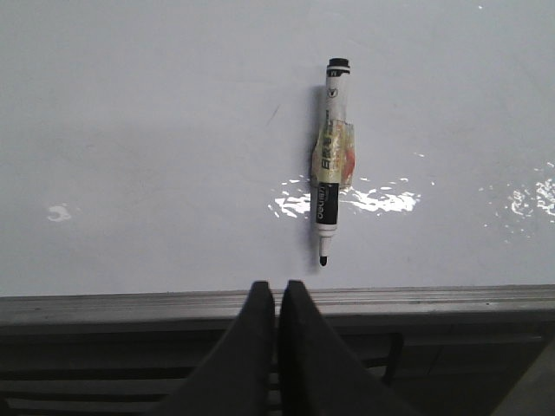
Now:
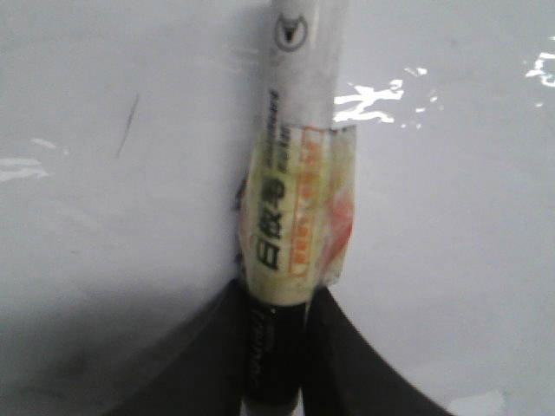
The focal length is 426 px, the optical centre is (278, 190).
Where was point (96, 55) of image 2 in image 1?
[272, 95]
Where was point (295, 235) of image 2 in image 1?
[335, 156]
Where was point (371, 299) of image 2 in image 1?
[356, 209]
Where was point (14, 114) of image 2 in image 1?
[239, 110]
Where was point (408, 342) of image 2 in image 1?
[369, 233]
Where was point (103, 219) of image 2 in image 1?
[259, 153]
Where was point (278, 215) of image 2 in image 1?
[329, 149]
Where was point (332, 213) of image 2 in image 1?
[346, 159]
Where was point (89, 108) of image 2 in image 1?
[264, 112]
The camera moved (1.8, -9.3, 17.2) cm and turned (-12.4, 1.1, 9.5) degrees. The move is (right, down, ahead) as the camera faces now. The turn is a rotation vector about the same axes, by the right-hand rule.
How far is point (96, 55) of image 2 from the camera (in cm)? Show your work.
Same point in image 1: (272, 95)
Lens distortion: small
With the camera's turn undone = (272, 95) rotated by (12.4, -1.1, -9.5) degrees = (238, -5)
Disparity in x = 238 - 96 = 142 px
Pixels from centre = 238 - 278 = -40 px
Depth = (focal length * move right - pixels from centre * move ahead) / disparity = (426 * 1.8 - (-40) * 17.2) / 142 = (766.8 - (-688)) / 142 = 1454.8 / 142 = 10.2 cm
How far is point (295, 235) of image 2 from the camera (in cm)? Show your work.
Same point in image 1: (335, 156)
Lens distortion: small
With the camera's turn undone = (335, 156) rotated by (12.4, -1.1, -9.5) degrees = (315, 52)
Disparity in y = 52 - 235 = -183 px
Pixels from centre = 52 - 190 = -138 px
Depth = (focal length * move down - pixels from centre * move ahead) / disparity = (426 * (-9.3) - (-138) * 17.2) / (-183) = (-3961.8 - (-2373.6)) / (-183) = -1588.2 / (-183) = 8.7 cm
